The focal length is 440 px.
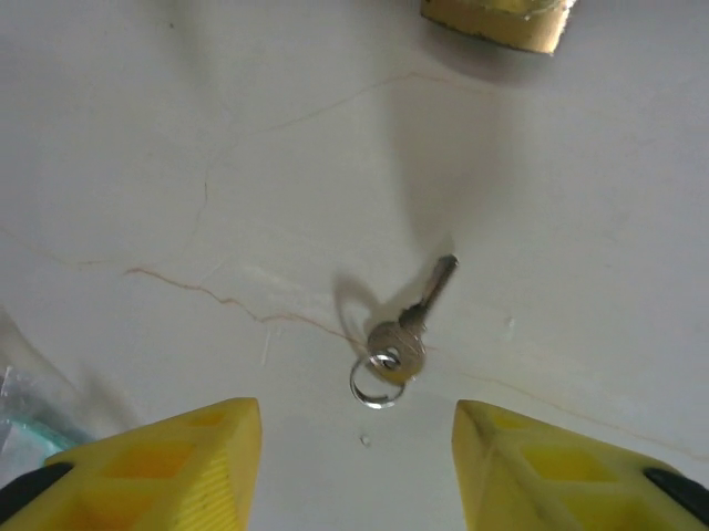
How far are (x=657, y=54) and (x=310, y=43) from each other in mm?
76

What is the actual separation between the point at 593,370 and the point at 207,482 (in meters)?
0.085

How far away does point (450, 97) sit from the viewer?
0.100 metres

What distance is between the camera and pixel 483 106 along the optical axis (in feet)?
0.322

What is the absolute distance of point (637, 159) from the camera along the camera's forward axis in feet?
0.296

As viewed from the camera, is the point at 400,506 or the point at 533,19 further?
the point at 400,506

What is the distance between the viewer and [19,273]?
152 millimetres

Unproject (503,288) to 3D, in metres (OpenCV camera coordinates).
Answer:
(0.036, 0.005, 0.102)

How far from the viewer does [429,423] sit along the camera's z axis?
11.3cm

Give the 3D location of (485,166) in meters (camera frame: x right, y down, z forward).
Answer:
(0.031, -0.023, 0.100)

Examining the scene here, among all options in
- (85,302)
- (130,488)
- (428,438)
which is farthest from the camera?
(85,302)

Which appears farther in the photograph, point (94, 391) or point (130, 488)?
point (94, 391)

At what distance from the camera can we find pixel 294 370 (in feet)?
0.404

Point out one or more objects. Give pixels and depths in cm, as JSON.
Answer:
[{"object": "small silver key", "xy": [408, 328], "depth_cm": 11.0}, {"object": "padlock", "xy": [496, 16], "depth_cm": 8.3}]

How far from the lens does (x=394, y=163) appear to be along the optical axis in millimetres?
106

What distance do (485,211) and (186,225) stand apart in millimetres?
84

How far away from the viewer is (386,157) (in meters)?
0.106

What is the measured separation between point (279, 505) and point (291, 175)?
0.098 m
